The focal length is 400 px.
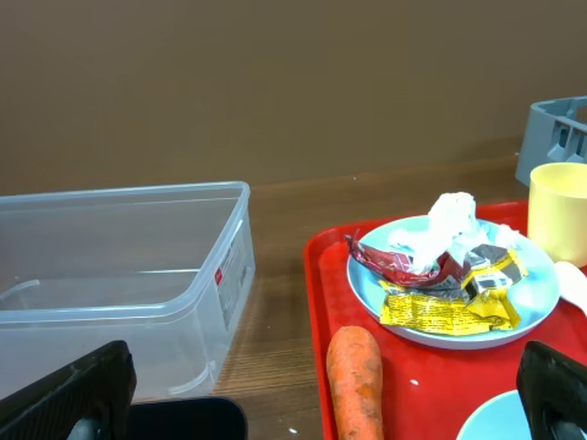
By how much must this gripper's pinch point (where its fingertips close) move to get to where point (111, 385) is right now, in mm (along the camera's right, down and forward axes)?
(-47, 2, -6)

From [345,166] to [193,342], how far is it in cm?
41.0

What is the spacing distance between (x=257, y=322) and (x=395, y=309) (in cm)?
12.3

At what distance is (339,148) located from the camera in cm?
60.0

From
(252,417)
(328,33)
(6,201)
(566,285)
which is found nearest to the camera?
(252,417)

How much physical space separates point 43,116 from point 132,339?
0.444 meters

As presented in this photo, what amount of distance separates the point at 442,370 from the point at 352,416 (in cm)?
8.5

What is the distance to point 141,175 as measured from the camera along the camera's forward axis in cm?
61.0

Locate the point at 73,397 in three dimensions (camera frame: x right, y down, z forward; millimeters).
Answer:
(-41, 33, 77)

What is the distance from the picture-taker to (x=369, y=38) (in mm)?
532

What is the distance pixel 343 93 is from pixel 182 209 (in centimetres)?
29.5

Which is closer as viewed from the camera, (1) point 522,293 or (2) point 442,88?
(1) point 522,293

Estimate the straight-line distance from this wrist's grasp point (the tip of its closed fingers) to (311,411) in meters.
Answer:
0.201

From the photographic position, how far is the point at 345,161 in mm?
610

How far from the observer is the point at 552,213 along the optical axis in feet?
1.073

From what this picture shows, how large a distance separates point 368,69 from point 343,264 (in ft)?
0.986

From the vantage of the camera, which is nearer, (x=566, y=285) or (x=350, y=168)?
(x=566, y=285)

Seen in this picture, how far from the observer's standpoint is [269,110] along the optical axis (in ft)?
1.876

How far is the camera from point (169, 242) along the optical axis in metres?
0.429

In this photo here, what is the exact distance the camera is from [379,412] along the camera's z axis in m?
0.237

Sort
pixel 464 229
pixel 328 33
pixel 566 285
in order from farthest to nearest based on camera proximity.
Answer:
1. pixel 328 33
2. pixel 464 229
3. pixel 566 285

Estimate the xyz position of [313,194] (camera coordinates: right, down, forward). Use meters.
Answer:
(0.030, -0.035, 0.562)

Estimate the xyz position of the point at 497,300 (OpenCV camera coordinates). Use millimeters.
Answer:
(163, 64, 303)

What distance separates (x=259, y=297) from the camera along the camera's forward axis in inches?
15.10

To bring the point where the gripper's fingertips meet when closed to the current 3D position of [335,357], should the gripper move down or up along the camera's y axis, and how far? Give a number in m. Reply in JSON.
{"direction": "down", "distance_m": 0.058}

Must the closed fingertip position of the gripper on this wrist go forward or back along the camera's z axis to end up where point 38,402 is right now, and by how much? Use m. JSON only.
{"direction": "back", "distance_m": 0.025}
